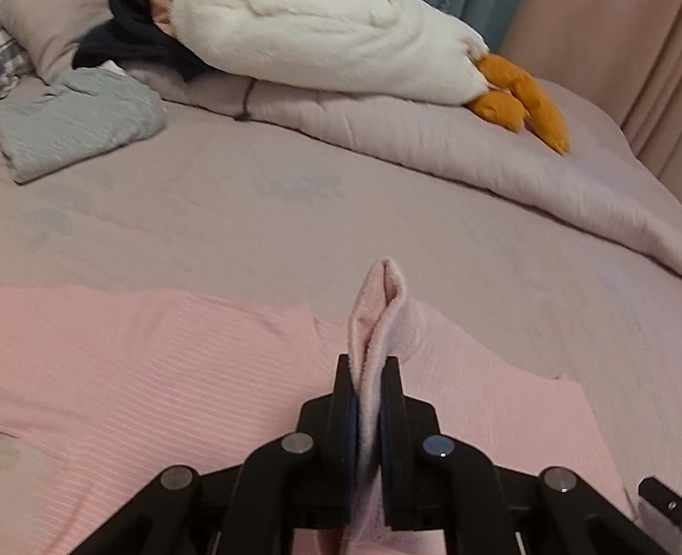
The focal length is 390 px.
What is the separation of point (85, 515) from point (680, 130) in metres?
1.884

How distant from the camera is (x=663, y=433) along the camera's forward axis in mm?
297

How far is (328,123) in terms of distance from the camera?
533 millimetres

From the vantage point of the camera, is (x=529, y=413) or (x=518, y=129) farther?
(x=518, y=129)

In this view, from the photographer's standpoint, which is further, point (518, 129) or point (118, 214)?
point (518, 129)

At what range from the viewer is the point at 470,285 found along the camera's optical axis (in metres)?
0.400

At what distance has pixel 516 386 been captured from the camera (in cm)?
30.8

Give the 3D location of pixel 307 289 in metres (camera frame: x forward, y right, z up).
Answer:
(0.342, -0.029, -0.011)

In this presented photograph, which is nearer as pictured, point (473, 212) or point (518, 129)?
point (473, 212)

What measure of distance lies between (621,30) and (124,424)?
5.267 ft

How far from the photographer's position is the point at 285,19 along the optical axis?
424mm

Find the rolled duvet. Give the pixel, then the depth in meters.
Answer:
[500, 158], 0.527 meters

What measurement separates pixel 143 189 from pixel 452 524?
1.409 feet

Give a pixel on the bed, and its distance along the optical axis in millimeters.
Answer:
(435,235), 451 millimeters

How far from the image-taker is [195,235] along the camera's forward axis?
0.357 metres

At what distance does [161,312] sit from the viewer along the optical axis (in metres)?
0.282

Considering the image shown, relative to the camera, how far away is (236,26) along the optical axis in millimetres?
422

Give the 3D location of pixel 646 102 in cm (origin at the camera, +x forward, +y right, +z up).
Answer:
(102.7, 114.0, 66.3)

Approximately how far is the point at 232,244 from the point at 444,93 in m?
0.444
